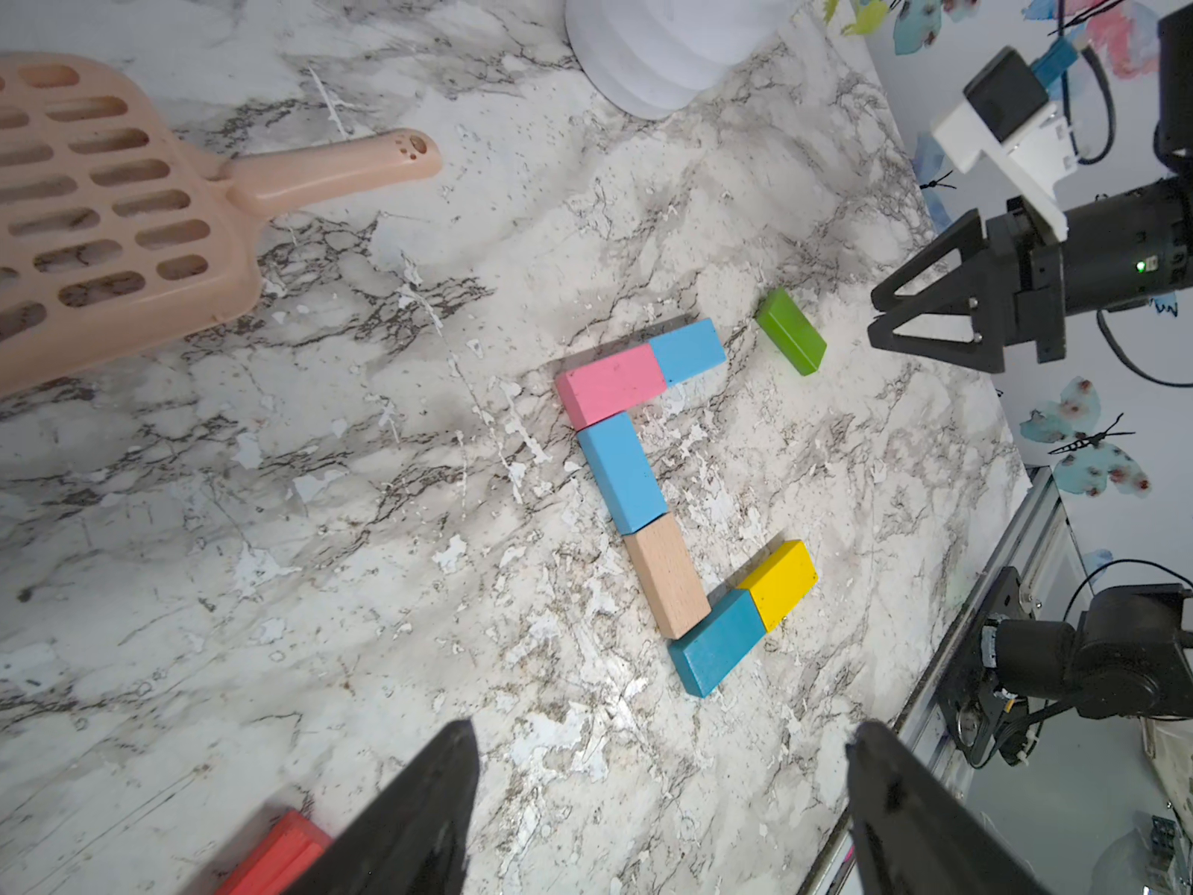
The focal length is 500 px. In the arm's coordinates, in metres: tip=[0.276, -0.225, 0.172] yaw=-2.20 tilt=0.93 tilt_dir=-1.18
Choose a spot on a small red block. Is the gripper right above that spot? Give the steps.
Small red block: at (293, 843)
Spot straight below the gripper: (453, 667)
Error right in the image ≈ -0.051 m
Error up in the image ≈ -0.049 m
Image right, in the arm's axes = (cos(yaw), sin(yaw)) = (cos(-2.20), sin(-2.20)) = (-0.589, -0.808)
Image up, in the arm's axes = (-sin(yaw), cos(yaw)) = (0.808, -0.589)
Move = error right × image right + error up × image up = -0.051 × (-0.589, -0.808) + (-0.049) × (0.808, -0.589) = (-0.010, 0.070) m
Target = tip + move = (0.276, -0.225) + (-0.010, 0.070) = (0.266, -0.155) m
Distance to move = √((-0.010)² + 0.070²) = 0.071 m
Lined up (within 0.02 m)? 0.071 ≥ 0.02, so no
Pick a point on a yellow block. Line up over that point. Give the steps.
Yellow block: at (781, 582)
Spot straight below the gripper: (453, 667)
Error right in the image ≈ 0.195 m
Error up in the image ≈ 0.038 m
Image right, in the arm's axes = (cos(yaw), sin(yaw)) = (cos(-2.20), sin(-2.20)) = (-0.589, -0.808)
Image up, in the arm's axes = (-sin(yaw), cos(yaw)) = (0.808, -0.589)
Move = error right × image right + error up × image up = 0.195 × (-0.589, -0.808) + 0.038 × (0.808, -0.589) = (-0.084, -0.180) m
Target = tip + move = (0.276, -0.225) + (-0.084, -0.180) = (0.192, -0.405) m
Distance to move = √((-0.084)² + (-0.180)²) = 0.199 m
Lined up before the move (within 0.02 m)? 0.199 ≥ 0.02, so no
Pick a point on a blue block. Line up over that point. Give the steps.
Blue block: at (611, 445)
Spot straight below the gripper: (453, 667)
Error right in the image ≈ 0.066 m
Error up in the image ≈ 0.103 m
Image right, in the arm's axes = (cos(yaw), sin(yaw)) = (cos(-2.20), sin(-2.20)) = (-0.589, -0.808)
Image up, in the arm's axes = (-sin(yaw), cos(yaw)) = (0.808, -0.589)
Move = error right × image right + error up × image up = 0.066 × (-0.589, -0.808) + 0.103 × (0.808, -0.589) = (0.044, -0.114) m
Target = tip + move = (0.276, -0.225) + (0.044, -0.114) = (0.320, -0.339) m
Distance to move = √(0.044² + (-0.114)²) = 0.122 m
Lined up before the move (within 0.02 m)? 0.122 ≥ 0.02, so no
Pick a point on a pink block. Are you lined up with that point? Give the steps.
Pink block: at (621, 380)
Spot straight below the gripper: (453, 667)
Error right in the image ≈ 0.070 m
Error up in the image ≈ 0.138 m
Image right, in the arm's axes = (cos(yaw), sin(yaw)) = (cos(-2.20), sin(-2.20)) = (-0.589, -0.808)
Image up, in the arm's axes = (-sin(yaw), cos(yaw)) = (0.808, -0.589)
Move = error right × image right + error up × image up = 0.070 × (-0.589, -0.808) + 0.138 × (0.808, -0.589) = (0.070, -0.138) m
Target = tip + move = (0.276, -0.225) + (0.070, -0.138) = (0.346, -0.363) m
Distance to move = √(0.070² + (-0.138)²) = 0.155 m
Lined up (within 0.02 m)? 0.155 ≥ 0.02, so no
